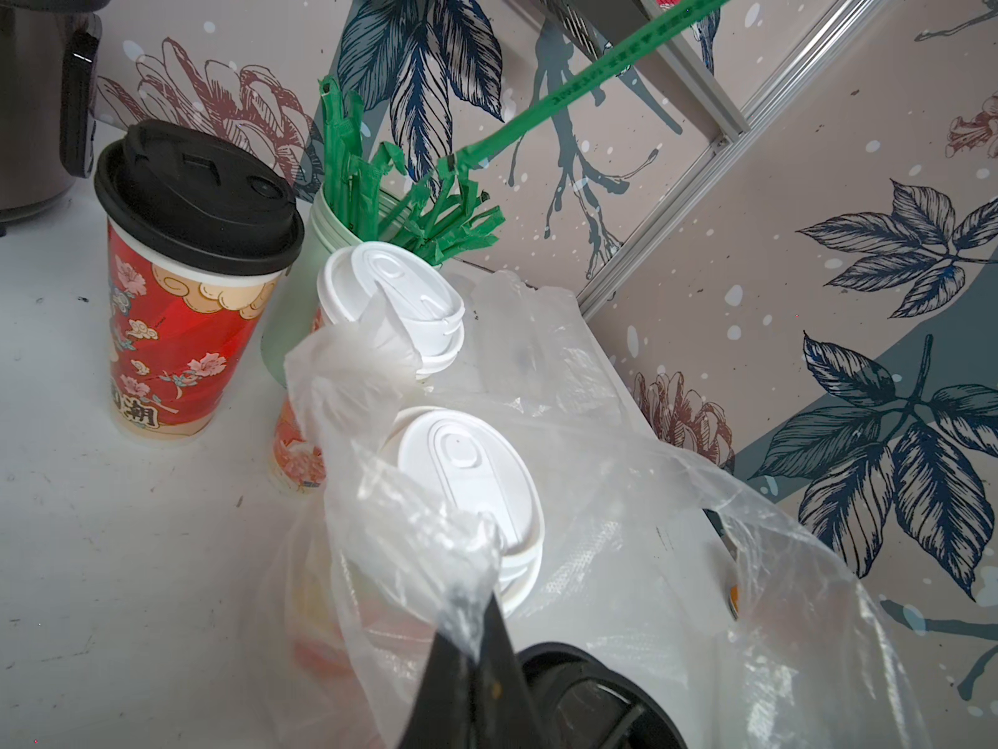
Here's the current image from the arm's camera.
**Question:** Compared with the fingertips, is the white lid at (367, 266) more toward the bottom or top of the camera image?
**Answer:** top

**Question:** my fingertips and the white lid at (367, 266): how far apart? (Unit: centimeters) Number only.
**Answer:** 17.4

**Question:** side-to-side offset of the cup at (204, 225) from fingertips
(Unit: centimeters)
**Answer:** left 11.3

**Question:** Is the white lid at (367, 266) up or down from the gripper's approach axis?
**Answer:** up

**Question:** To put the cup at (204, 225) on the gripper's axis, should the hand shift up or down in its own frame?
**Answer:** up

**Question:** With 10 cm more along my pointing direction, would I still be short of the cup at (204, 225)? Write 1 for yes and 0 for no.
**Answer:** 1

